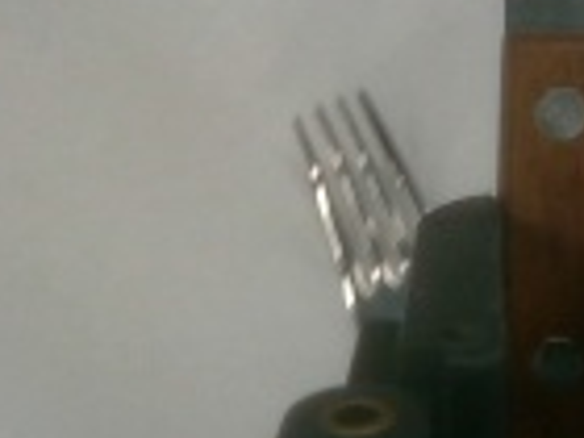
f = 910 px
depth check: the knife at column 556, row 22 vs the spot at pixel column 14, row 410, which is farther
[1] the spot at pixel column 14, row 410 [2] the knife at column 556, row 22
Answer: 1
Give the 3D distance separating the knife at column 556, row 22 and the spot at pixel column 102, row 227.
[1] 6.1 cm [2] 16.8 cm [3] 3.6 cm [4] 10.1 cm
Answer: 2
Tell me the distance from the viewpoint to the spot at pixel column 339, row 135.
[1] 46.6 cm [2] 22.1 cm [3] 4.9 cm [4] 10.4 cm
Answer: 2
